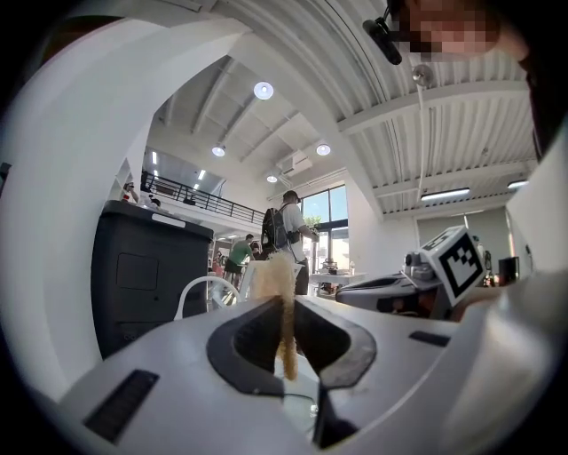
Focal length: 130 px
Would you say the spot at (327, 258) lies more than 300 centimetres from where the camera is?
Yes
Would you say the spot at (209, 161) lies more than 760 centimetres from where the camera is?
No
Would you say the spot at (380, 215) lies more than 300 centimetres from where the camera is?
Yes
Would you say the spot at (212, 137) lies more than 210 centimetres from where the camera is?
Yes
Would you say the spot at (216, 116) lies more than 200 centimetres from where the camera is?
Yes
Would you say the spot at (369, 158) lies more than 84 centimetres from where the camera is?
Yes
